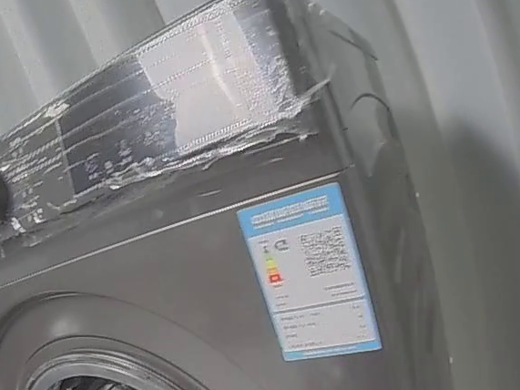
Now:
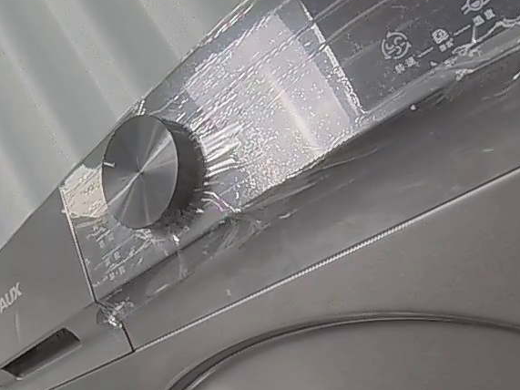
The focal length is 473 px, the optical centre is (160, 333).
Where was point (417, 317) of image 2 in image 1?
[111, 297]
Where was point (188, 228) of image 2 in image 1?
[4, 232]
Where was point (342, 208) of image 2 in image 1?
[74, 237]
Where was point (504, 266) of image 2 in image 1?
[144, 279]
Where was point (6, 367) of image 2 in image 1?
out of view
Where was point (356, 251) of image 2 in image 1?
[81, 260]
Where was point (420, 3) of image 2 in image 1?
[108, 142]
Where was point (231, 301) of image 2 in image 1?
[28, 274]
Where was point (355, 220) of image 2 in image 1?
[79, 244]
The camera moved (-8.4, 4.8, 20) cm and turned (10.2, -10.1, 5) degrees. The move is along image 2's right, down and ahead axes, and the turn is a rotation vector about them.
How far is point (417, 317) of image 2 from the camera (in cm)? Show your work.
Match in image 1: (111, 297)
Lens distortion: too large to triangulate
Depth ≈ 19.3 cm
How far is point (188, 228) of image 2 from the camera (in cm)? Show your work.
Match in image 1: (4, 232)
Lens distortion: too large to triangulate
Depth ≈ 23.8 cm
